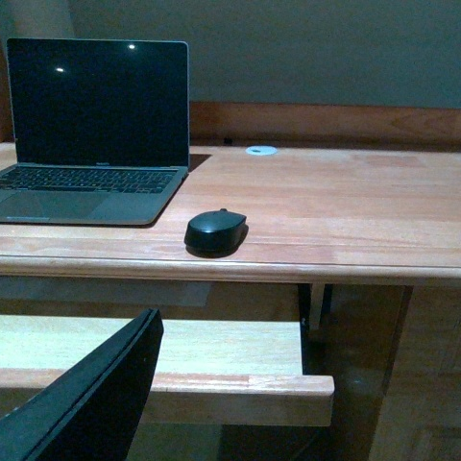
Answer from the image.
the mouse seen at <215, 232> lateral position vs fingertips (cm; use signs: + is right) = -7.3
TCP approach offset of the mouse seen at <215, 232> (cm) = 27.3
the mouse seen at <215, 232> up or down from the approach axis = down
